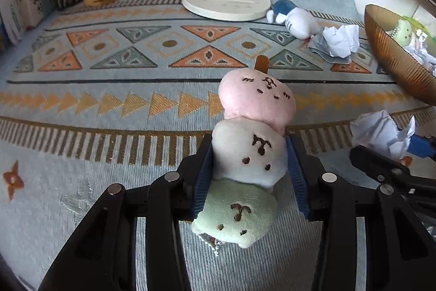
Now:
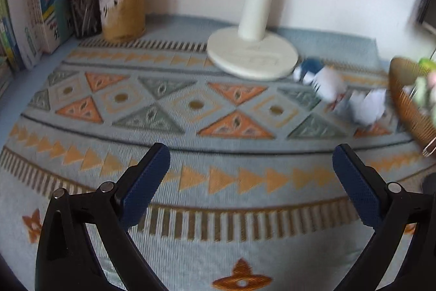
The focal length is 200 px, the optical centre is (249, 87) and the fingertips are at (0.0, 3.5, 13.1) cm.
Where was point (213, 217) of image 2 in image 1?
[182, 141]
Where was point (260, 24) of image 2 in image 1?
out of view
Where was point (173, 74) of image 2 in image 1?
[149, 22]
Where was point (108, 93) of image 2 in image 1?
[88, 45]
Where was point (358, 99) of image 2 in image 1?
[331, 31]
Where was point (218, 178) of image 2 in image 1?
[188, 103]
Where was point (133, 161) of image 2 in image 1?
[107, 94]
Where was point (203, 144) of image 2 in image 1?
[175, 74]
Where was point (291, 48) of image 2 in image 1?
out of view
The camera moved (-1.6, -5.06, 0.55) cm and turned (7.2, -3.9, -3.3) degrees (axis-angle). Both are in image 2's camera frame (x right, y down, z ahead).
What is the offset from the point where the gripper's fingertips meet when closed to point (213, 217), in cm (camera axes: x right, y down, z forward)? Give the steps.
Match in image 1: (182, 141)
Lens distortion: too large to triangulate
Depth ≈ 13.8 cm
Right of the camera ≈ -3.0 cm
Down from the camera ≈ 10.8 cm
Offset = (right, down, depth) - fingertips = (-3.0, 10.8, 13.8) - (0.0, 3.5, 13.1) = (-3.0, 7.3, 0.7) cm
If I closed now, would that point be between the fingertips? no
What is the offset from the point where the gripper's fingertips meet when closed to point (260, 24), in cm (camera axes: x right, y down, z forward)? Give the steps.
Match in image 1: out of view, so can't triangulate
Depth ≈ 34.1 cm
Right of the camera ≈ 1.9 cm
Down from the camera ≈ -11.2 cm
Offset = (right, down, depth) - fingertips = (1.9, -11.2, 34.1) - (0.0, 3.5, 13.1) = (1.9, -14.7, 21.0) cm
If I closed now, would that point be between the fingertips? no
